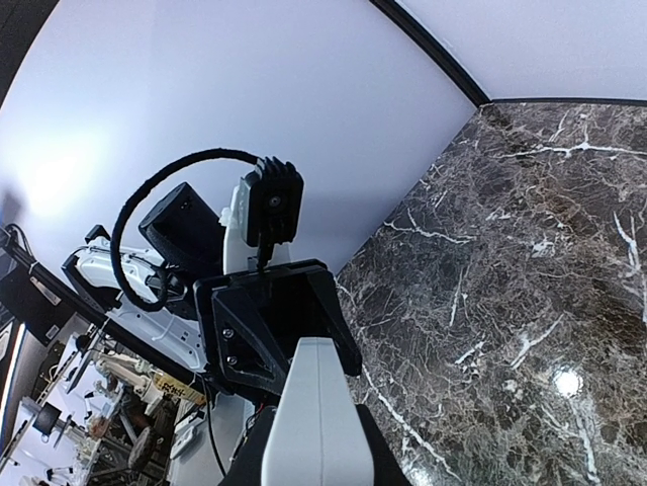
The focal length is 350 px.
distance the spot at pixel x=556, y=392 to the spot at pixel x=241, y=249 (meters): 0.282
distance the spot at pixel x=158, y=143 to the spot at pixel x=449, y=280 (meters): 0.621
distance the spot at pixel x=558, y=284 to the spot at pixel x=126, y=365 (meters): 1.458
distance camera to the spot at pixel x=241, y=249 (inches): 9.3
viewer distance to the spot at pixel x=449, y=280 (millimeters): 439
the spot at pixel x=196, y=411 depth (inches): 34.0
